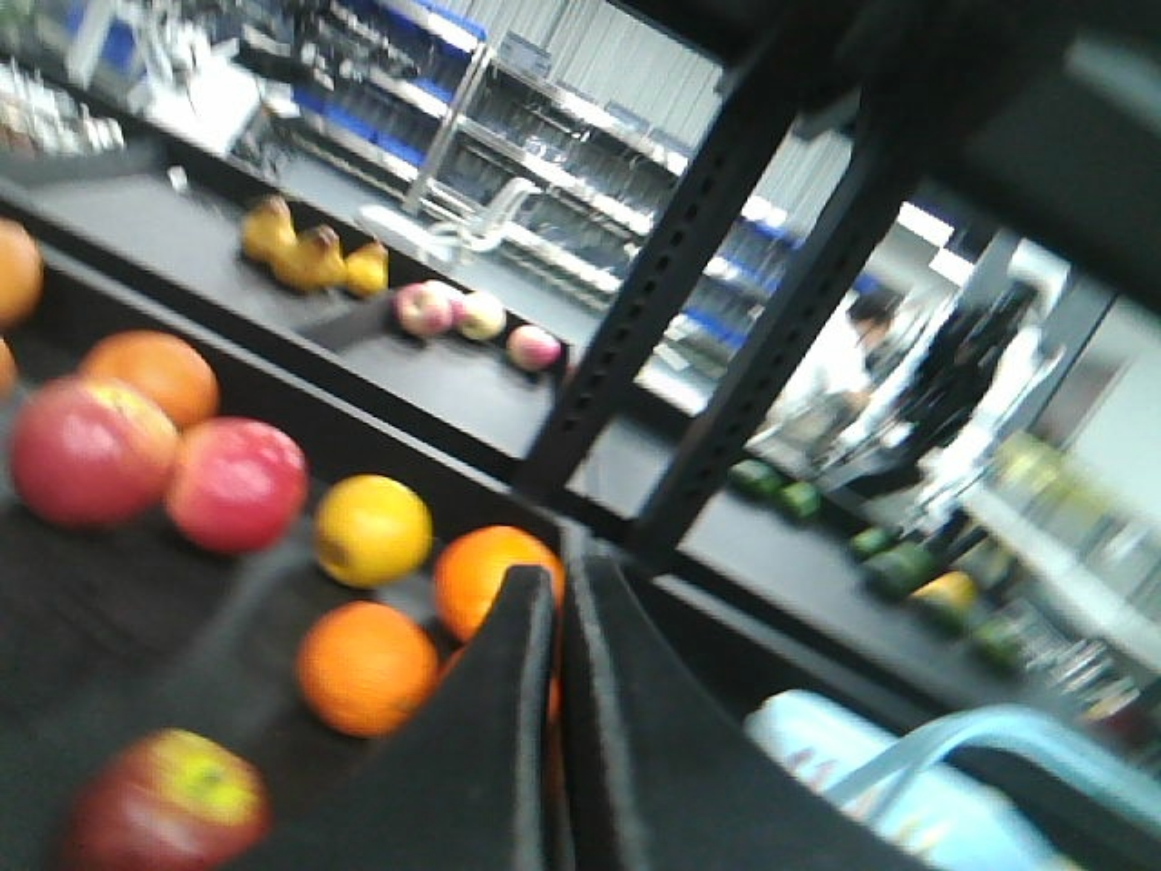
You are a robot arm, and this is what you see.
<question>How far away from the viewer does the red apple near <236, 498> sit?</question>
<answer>It's about 58.4 centimeters away.</answer>
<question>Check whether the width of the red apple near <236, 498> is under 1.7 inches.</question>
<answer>No</answer>
